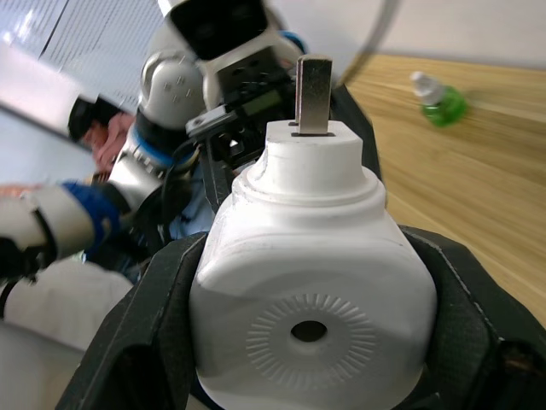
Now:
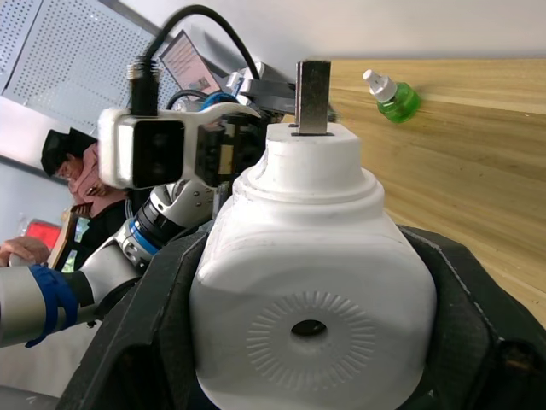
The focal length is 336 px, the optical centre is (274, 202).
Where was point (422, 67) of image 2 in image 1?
[471, 71]
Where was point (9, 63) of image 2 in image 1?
[48, 28]
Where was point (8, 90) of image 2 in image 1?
[43, 54]
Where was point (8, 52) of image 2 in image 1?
[48, 17]
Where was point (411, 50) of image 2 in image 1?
[462, 54]
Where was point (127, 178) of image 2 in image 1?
moved
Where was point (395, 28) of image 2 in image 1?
[449, 29]
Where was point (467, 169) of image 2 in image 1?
[509, 182]
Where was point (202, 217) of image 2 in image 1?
hidden
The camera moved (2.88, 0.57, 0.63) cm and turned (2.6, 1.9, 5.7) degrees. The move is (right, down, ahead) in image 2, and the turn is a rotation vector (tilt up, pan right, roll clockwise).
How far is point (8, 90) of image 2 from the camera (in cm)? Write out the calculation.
Match in image 1: (43, 54)
Lens distortion: too large to triangulate
Estimated depth ≈ 107.5 cm
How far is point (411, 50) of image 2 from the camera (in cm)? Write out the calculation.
Match in image 1: (462, 54)
Lens distortion: small
With the camera's turn undone = (462, 54) rotated by (-2.6, -1.9, -5.7) degrees = (430, 58)
Parallax in x = 430 − 411 = 19 px
Pixels from centre = 430 − 274 = 156 px
Depth = (focal length × move right − pixels from centre × move ahead) / parallax = (336 × 2.88 − 156 × 0.63) / 19 = (967.68 − 98.28) / 19 = 869.4 / 19 = 45.8 cm
